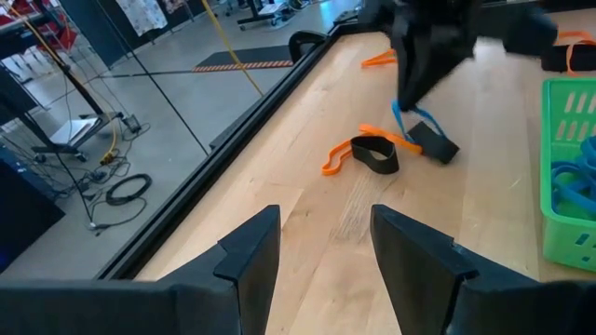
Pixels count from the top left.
To aim at the green basket at (568,92), where should the TCP go, across and up or down in centimetres? Reply in plain English. -> The offset is 20.2 cm to the right and 3.3 cm up.
How far am I from the small black block at (440,149), measured at the fingertips in centimetres? Reply in plain English. -> roughly 20.0 cm
how far is the green basket at (568,92) in front of gripper along the direction its pointing
Use centimetres. Reply in plain English. -> Something like 14.8 cm.
